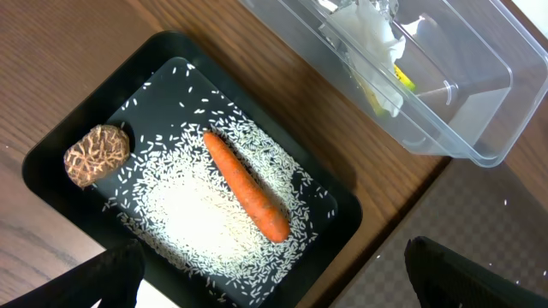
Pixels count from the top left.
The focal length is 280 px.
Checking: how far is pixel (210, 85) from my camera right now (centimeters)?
That's 29.6 cm.

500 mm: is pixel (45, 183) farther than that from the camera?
No.

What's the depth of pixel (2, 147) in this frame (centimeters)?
Estimated at 26.0 cm.

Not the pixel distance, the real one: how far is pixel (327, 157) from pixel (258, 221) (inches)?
They're about 4.3 in apart.

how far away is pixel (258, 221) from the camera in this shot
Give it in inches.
I'd estimate 11.0 in.

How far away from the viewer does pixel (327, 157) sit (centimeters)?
Roughly 32.4 cm from the viewpoint.

